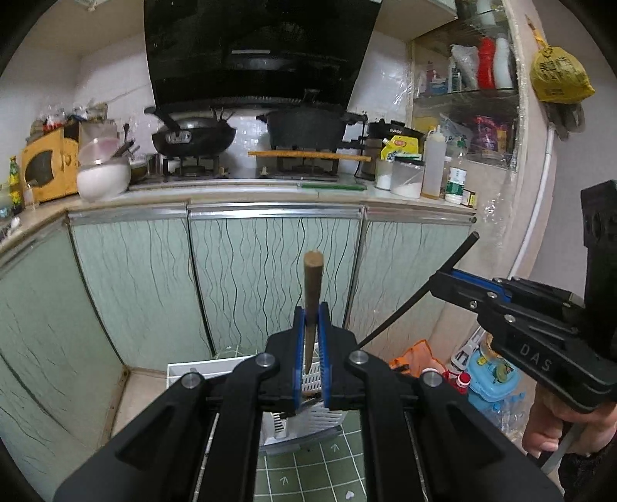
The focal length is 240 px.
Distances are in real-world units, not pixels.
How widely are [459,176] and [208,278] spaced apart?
85.0cm

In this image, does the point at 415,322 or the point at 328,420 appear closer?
the point at 328,420

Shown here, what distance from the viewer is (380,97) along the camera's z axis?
969 mm

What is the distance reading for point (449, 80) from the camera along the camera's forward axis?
0.68 metres

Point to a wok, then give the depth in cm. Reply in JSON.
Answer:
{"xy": [193, 135], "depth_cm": 59.7}

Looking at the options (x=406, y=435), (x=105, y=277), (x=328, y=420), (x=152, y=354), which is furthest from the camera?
(x=152, y=354)

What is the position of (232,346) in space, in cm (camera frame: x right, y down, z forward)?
(-25.8, 30.6, 73.3)

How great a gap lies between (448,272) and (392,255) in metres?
0.54

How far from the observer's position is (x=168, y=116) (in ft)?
1.52

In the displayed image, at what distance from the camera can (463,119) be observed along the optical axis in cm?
69.6

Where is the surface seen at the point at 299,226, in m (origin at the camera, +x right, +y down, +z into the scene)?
(-0.022, -0.074, 0.593)

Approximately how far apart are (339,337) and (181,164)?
0.80 m

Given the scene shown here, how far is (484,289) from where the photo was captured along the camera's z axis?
0.384 feet

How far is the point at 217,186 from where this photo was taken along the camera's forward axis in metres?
0.57

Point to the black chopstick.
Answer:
[416,294]

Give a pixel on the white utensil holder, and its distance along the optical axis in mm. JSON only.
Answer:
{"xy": [308, 417], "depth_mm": 262}

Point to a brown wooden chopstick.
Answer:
[311, 286]

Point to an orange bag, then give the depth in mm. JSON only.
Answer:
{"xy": [416, 363], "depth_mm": 741}

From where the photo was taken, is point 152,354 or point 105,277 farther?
point 152,354

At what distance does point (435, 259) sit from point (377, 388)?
2.496ft

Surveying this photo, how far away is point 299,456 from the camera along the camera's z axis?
11.46 inches

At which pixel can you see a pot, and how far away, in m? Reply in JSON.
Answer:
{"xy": [304, 129], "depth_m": 0.691}

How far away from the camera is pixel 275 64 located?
0.71 m
